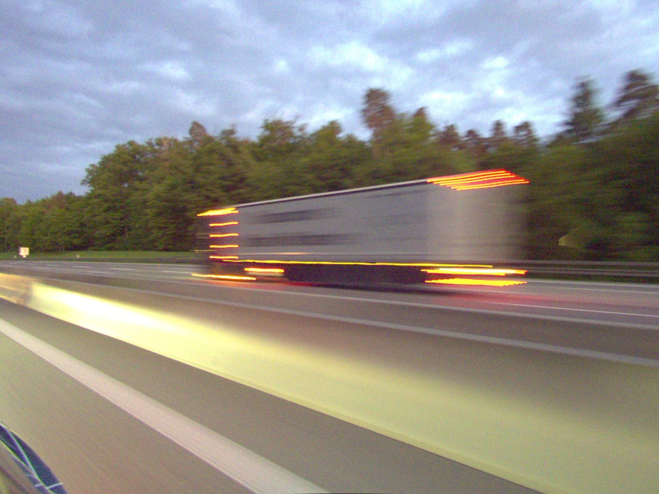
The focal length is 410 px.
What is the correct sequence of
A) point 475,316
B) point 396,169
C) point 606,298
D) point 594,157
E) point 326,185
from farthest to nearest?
point 326,185
point 396,169
point 594,157
point 606,298
point 475,316

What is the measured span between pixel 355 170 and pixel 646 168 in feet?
94.5

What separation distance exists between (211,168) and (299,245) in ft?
179

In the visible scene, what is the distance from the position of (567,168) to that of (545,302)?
25992 millimetres

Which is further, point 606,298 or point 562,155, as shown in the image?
point 562,155

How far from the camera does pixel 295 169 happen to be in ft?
195

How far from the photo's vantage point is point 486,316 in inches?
367

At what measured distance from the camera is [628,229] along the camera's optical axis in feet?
114

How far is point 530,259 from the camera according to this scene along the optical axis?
1236cm

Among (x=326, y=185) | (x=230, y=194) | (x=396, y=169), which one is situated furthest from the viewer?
(x=230, y=194)

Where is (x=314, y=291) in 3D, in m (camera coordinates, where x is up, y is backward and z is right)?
(-1.80, -17.28, -0.64)

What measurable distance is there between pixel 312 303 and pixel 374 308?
2325mm

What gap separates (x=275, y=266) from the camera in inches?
870

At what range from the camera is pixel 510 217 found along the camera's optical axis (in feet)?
39.8

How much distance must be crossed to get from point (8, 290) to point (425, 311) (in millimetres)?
13889

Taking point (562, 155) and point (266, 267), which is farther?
point (562, 155)

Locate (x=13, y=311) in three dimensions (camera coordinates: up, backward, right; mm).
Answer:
(-1681, -11375, -8454)

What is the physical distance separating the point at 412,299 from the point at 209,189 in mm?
52918

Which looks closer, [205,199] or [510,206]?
[510,206]

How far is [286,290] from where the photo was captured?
684 inches

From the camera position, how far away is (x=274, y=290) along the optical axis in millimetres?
17872

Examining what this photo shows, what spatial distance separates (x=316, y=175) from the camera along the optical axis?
57.8m

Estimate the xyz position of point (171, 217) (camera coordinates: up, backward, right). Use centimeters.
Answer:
(507, -7341, -2779)
